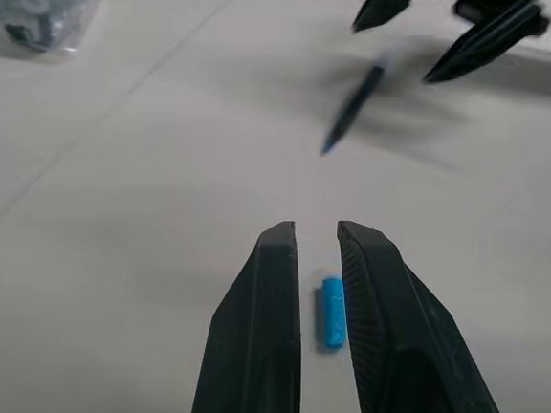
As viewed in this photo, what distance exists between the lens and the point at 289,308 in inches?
2.50

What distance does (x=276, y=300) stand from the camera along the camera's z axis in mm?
65

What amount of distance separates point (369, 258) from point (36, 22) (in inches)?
14.40

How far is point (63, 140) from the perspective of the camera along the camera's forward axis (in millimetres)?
263

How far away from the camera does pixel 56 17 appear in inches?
12.60

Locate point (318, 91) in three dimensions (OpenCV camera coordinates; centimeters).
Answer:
(3.3, -8.8, 28.6)

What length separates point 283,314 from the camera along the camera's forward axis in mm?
63

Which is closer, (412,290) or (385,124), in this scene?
(412,290)

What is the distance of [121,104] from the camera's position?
28.6cm

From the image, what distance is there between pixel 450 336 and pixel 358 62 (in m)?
0.285

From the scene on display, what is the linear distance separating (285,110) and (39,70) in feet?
0.712

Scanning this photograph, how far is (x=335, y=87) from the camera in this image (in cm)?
28.9

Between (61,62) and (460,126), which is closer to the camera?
(460,126)

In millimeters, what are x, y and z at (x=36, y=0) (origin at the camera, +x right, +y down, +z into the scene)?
(-204, -176, 321)

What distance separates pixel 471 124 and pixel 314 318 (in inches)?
7.43

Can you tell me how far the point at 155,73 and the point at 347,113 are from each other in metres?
0.162

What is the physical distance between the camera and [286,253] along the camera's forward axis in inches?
2.98

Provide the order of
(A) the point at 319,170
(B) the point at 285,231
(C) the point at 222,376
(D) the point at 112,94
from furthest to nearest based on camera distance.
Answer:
(D) the point at 112,94 → (A) the point at 319,170 → (B) the point at 285,231 → (C) the point at 222,376

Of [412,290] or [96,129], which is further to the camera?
[96,129]

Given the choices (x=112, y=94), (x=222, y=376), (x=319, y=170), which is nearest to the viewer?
(x=222, y=376)

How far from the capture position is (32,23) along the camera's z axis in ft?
1.035

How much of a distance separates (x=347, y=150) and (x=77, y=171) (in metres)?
0.176

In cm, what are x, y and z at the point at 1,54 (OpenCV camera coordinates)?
(-24.2, -13.5, 33.2)
